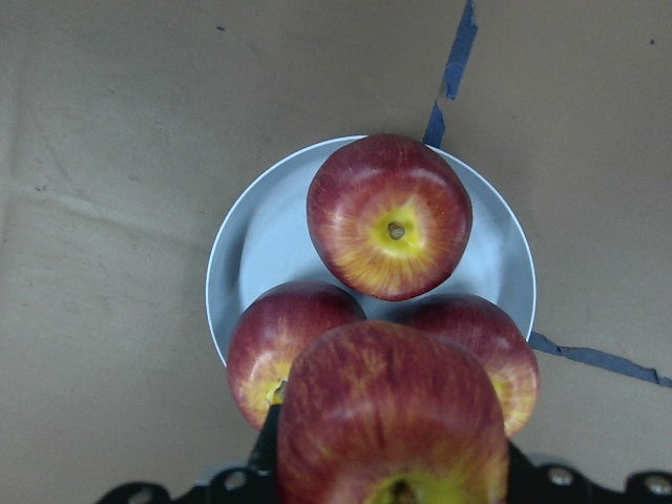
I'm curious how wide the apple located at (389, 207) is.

7.1 cm, roughly.

